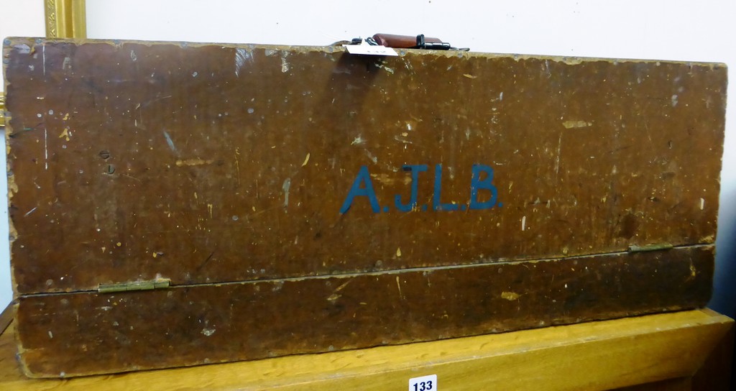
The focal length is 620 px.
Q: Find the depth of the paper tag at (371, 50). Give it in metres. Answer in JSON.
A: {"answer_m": 0.688}
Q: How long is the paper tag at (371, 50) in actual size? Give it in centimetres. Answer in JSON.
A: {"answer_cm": 5.8}
